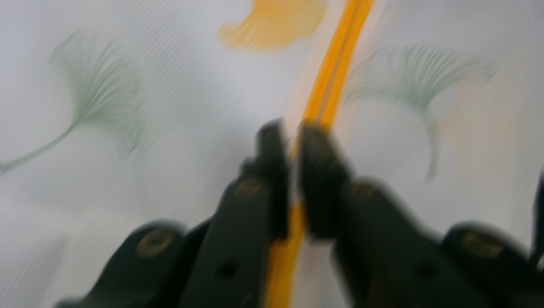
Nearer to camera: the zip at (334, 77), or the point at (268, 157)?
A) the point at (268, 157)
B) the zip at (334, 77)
A

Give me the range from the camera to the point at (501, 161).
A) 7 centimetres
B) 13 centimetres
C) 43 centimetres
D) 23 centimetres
B

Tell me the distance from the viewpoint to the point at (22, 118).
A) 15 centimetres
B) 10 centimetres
B

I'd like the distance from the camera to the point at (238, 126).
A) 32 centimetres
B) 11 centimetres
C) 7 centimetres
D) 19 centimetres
B

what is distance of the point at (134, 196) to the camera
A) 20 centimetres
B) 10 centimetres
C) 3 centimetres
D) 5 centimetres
B

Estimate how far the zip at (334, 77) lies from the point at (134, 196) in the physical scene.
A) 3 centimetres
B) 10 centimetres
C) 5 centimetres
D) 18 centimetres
B

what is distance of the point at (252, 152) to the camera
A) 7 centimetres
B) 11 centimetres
B

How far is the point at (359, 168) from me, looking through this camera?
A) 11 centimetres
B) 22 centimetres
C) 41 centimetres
A

